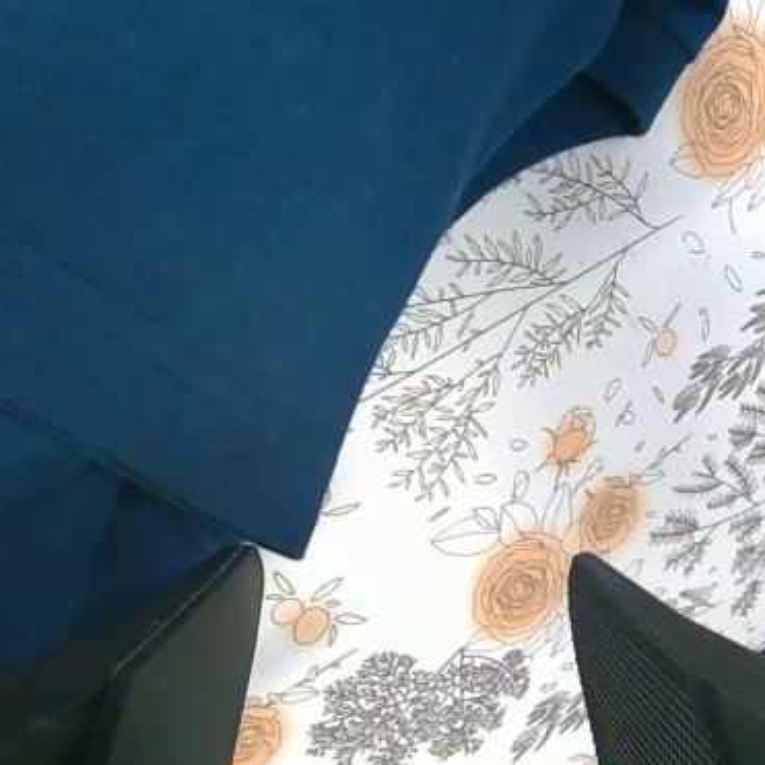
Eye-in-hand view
Taken left-right from the claw, the floral cloth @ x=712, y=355 is located 11 cm right.
